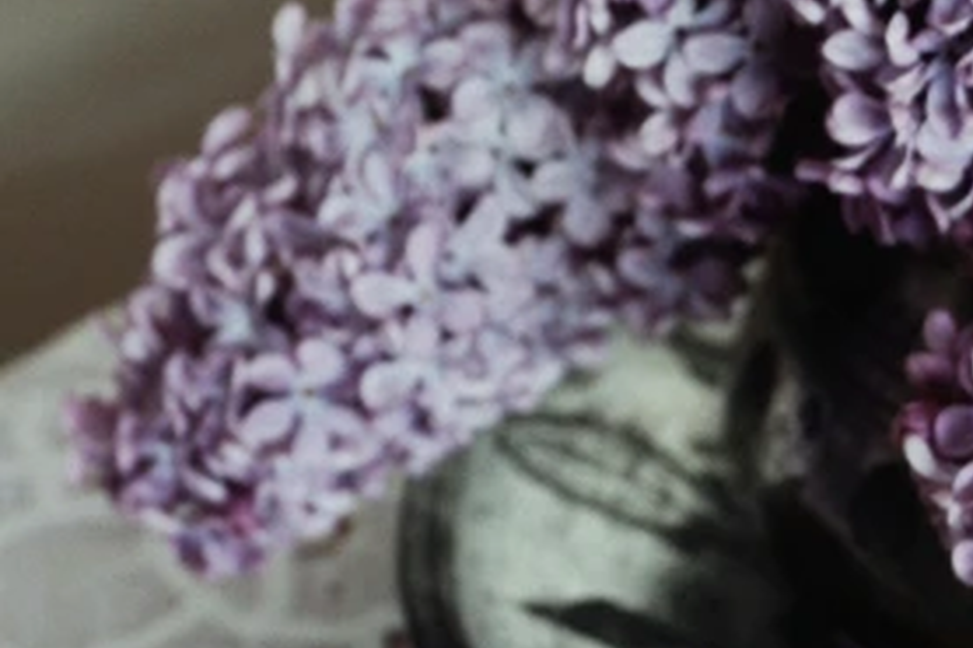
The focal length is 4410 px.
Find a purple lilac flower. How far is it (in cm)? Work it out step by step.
Location: (372, 271)
Opposite edges: (120, 502), (568, 89)
Size in the image = √((568 − 120)² + (502 − 89)²) = 609 px
True size ≈ 9.6 cm
Distance = focal length × true size / size in the image = 4410 × 9.6 / 609 = 69.5 cm
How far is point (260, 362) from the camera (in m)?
0.690
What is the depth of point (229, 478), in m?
0.704
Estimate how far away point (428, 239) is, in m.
0.686
